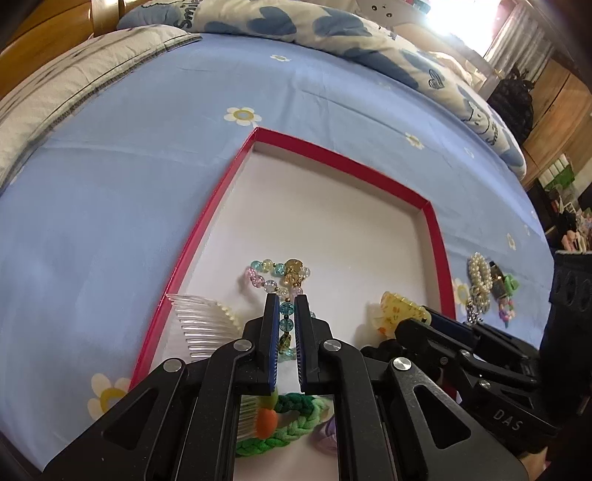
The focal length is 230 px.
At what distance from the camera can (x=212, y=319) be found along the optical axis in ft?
0.39

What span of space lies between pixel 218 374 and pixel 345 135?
0.31 metres

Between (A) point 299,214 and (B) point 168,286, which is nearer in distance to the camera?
(B) point 168,286

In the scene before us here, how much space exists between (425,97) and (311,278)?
82.3 cm

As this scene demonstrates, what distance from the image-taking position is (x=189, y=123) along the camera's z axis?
0.22 metres

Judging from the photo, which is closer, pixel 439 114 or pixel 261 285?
pixel 261 285

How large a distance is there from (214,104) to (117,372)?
30.1 centimetres

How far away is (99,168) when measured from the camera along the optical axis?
0.16 metres

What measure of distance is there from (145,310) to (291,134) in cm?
23.5

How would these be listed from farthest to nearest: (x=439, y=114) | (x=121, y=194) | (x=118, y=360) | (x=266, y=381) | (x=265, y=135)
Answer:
(x=439, y=114) → (x=265, y=135) → (x=121, y=194) → (x=118, y=360) → (x=266, y=381)

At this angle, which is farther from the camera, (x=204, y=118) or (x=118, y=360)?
(x=204, y=118)

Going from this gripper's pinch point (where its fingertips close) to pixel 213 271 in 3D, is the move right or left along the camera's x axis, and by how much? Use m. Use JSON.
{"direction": "left", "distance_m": 0.048}

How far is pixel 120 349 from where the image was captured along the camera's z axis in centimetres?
10.1

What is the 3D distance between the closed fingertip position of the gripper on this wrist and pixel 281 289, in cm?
2.0

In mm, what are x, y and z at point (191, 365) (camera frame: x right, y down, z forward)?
(-35, 45, 71)

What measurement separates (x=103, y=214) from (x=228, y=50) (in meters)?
0.48

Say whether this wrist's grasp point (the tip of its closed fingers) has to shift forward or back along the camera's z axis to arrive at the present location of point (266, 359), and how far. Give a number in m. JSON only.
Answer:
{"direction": "back", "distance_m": 0.057}

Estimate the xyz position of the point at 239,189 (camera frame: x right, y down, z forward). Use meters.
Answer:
(-0.040, -0.046, 0.189)

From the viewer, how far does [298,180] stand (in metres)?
0.21

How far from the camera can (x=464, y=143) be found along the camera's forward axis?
20.30 inches

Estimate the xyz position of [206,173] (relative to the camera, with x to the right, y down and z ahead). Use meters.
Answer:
(-0.071, -0.062, 0.188)

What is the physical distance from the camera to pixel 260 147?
0.711 ft

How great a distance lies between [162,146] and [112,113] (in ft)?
0.43

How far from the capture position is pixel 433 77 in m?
0.53

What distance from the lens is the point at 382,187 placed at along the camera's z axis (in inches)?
9.05

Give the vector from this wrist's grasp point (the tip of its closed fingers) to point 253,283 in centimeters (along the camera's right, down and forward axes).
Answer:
(-2.1, -0.9, 1.7)

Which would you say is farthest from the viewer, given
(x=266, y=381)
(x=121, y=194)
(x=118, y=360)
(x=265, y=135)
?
(x=265, y=135)
